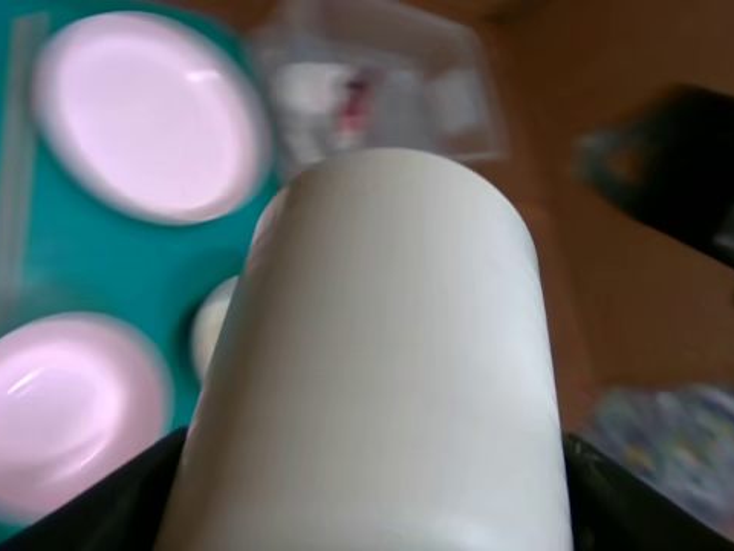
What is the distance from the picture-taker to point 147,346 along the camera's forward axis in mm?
399

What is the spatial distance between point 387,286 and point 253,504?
0.04m

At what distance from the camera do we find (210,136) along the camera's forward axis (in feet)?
1.56

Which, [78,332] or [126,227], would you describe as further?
[126,227]

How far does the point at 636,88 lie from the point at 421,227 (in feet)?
3.05

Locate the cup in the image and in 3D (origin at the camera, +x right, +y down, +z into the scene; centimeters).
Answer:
(375, 352), at (0.1, 1.2, 7.5)

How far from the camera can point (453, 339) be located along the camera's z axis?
0.08 meters

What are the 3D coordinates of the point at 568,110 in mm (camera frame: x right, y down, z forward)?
(379, -310, 926)

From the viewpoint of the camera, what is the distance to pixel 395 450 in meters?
0.07

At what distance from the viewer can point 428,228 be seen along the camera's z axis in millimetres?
93

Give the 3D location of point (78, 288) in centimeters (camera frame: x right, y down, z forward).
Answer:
(-21.5, 1.0, 37.3)

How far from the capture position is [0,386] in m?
0.31

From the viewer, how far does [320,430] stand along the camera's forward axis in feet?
0.22

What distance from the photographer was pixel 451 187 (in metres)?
0.10

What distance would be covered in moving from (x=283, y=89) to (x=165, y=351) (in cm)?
28.2

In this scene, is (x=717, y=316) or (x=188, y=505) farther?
(x=717, y=316)

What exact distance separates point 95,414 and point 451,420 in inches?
13.76

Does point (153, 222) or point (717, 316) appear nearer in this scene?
point (153, 222)
